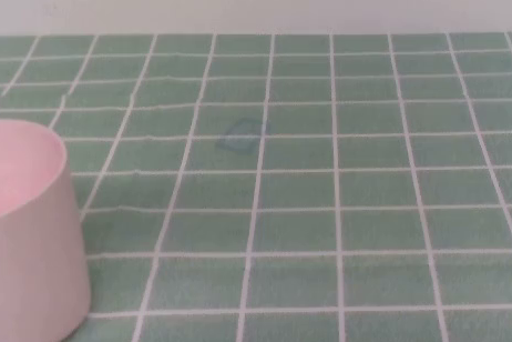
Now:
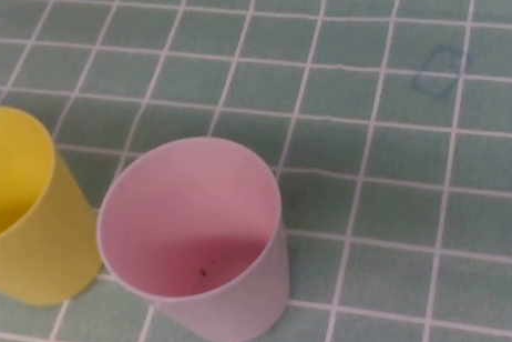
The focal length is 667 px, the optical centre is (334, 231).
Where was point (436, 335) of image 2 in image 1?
[251, 321]
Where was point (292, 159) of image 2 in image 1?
[98, 202]
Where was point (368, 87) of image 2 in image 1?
[176, 149]
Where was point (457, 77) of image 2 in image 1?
[259, 137]
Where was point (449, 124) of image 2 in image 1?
[254, 168]
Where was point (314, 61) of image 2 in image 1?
[123, 136]
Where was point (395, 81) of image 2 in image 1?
[201, 143]
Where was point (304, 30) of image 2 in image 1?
[113, 117]
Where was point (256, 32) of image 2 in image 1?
[66, 121]
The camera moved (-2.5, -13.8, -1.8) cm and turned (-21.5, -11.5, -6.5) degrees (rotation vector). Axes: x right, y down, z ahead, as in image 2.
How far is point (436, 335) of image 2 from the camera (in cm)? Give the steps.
Match in image 1: (251, 321)
Lens distortion: small
Without the rotation = (251, 321) rotated by (21.5, 11.5, 6.5) degrees = (391, 64)
Shift in y = 64 - 335 = -271 px
Pixels from centre = 64 - 231 = -167 px
Depth = (focal length · move down - pixels from centre · move ahead) / shift = (667 · (-13.8) - (-167) · (-1.8)) / (-271) = (-9204.6 - 300.6) / (-271) = -9505.2 / (-271) = 35.1 cm
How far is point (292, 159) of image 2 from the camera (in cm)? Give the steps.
Match in image 1: (98, 202)
Lens distortion: small
Without the rotation = (98, 202) rotated by (21.5, 11.5, 6.5) degrees = (246, -79)
Shift in y = -79 - 159 = -238 px
Pixels from centre = -79 - 231 = -310 px
Depth = (focal length · move down - pixels from centre · move ahead) / shift = (667 · (-13.8) - (-310) · (-1.8)) / (-238) = (-9204.6 - 558) / (-238) = -9762.6 / (-238) = 41.0 cm
